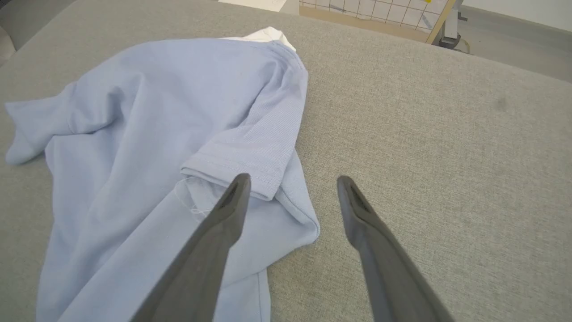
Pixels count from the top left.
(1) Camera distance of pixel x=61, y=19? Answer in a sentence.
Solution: Along the camera's viewing axis, pixel x=61, y=19 is 0.363 m out.
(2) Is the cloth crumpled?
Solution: Yes, it is crumpled.
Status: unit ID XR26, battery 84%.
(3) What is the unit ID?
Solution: The unit ID is XR26.
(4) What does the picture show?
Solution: A gripper with two dark fingers is positioned over a crumpled light blue garment on a grey-beige surface.
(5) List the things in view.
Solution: A light blue garment, two gripper fingers, a grey-beige textured surface, and part of a wire grid at the top edge.
